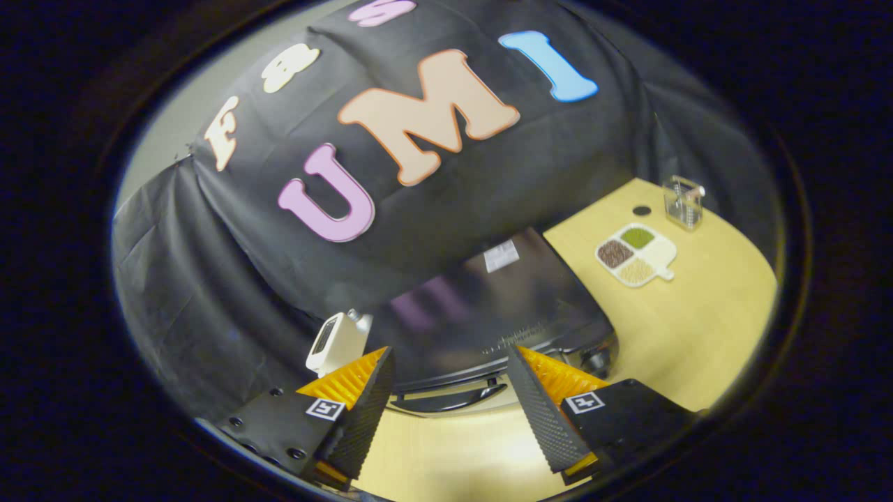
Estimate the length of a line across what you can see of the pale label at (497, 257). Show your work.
Real size ≈ 5.2 cm
Opposite edges: (484, 264), (516, 248)
Size in pixels = √((516 − 484)² + (264 − 248)²) = 36 px
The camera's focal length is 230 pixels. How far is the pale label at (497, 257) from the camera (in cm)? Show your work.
Distance = focal length × real size ÷ size in pixels = 230 × 5.2 ÷ 36 = 33.2 cm
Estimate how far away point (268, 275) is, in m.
0.713
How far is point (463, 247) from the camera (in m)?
0.660
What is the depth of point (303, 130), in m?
0.429
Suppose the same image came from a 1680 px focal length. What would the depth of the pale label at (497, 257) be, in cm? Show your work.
Distance = focal length × real size ÷ size in pixels = 1680 × 5.2 ÷ 36 = 242.7 cm
